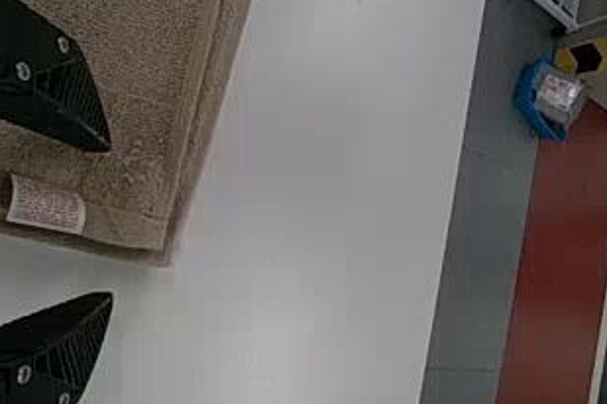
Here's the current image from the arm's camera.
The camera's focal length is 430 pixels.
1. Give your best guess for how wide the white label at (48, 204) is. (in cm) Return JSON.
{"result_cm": 1.7}
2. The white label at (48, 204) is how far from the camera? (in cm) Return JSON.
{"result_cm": 16.3}
